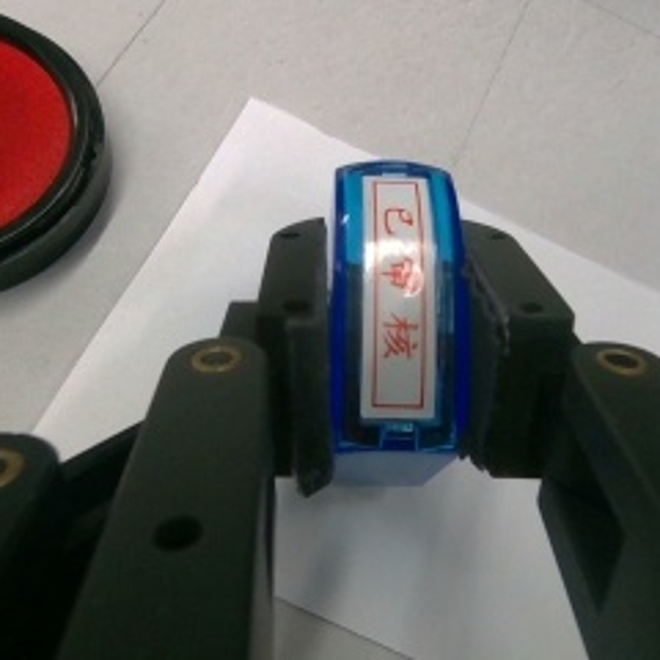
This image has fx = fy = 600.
From the image, the width of the white label is estimated at 1.1 cm.
The true length of the white label, not its pixel size, is 4.2 cm.
Measured point to point, the translucent blue plastic stamp at 397,290 and the white label at 397,364 are 1.2 cm apart.
